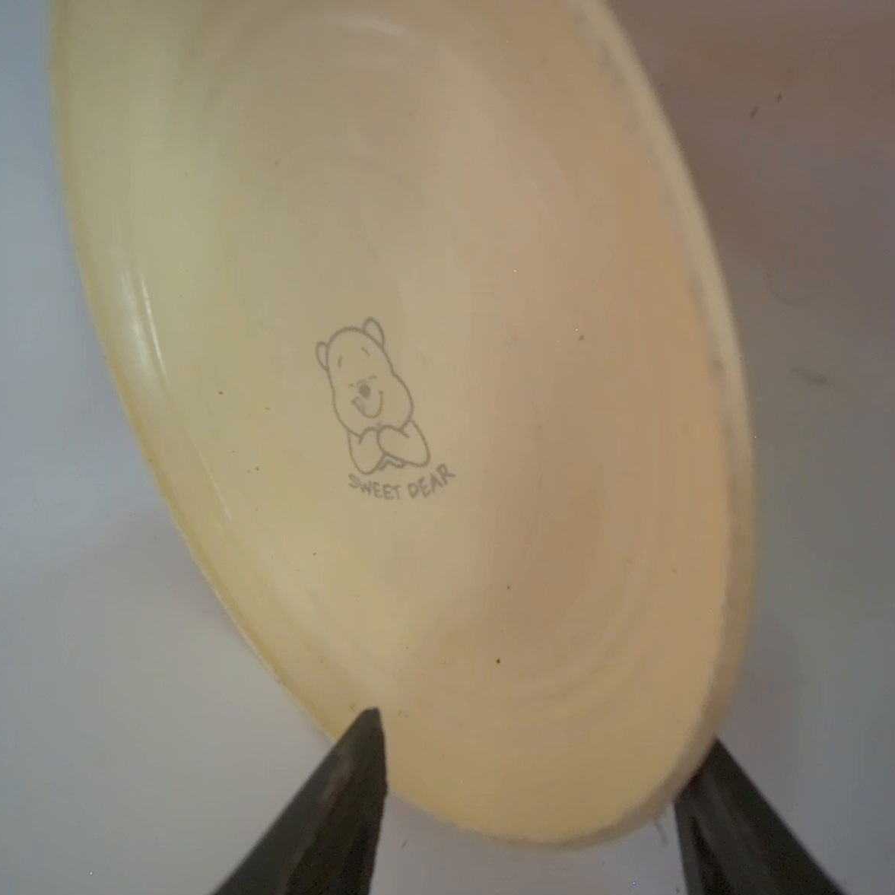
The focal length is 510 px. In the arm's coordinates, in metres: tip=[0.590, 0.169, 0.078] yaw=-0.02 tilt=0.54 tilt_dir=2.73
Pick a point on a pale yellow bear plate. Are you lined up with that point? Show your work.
Pale yellow bear plate: pixel (399, 261)
Spot straight below the gripper: (572, 656)
Gap right in the picture ≈ -0.046 m
Gap up in the picture ≈ 0.080 m
Picture right, in the arm's axes = (cos(yaw), sin(yaw)) = (cos(-0.02), sin(-0.02)) = (1.000, -0.020)
Picture up, in the arm's axes = (-sin(yaw), cos(yaw)) = (0.020, 1.000)
Move = gap right * picture right + gap up * picture up = -0.046 * (1.000, -0.020) + 0.080 * (0.020, 1.000) = (-0.044, 0.081) m
New position = tip + move = (0.590, 0.169) + (-0.044, 0.081) = (0.546, 0.250) m
Distance to move = sqrt((-0.044)^2 + 0.081^2) = 0.092 m
Lined up (within 0.02 m)? 0.092 >= 0.02, so no
